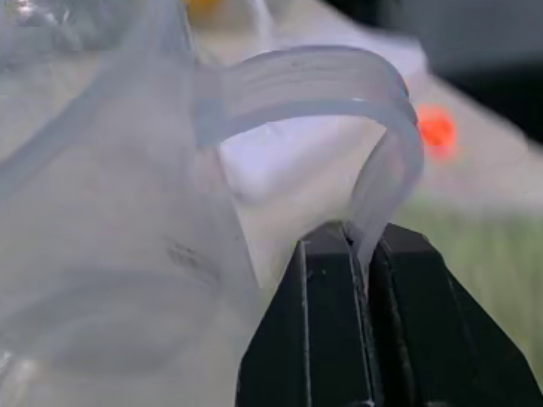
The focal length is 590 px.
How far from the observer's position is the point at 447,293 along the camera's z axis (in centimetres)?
6.9

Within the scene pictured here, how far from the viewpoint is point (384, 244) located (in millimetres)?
77

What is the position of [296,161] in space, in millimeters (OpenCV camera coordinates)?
(14, -23, 320)

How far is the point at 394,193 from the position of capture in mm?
83

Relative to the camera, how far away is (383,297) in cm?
7.1

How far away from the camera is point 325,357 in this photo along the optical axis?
62 millimetres

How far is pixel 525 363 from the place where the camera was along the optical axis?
0.205 ft

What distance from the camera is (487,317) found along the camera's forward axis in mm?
67

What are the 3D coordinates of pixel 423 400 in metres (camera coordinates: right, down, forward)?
(0.016, 0.020, 0.059)

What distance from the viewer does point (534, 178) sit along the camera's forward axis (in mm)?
306

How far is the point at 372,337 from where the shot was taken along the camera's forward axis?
6.5 centimetres
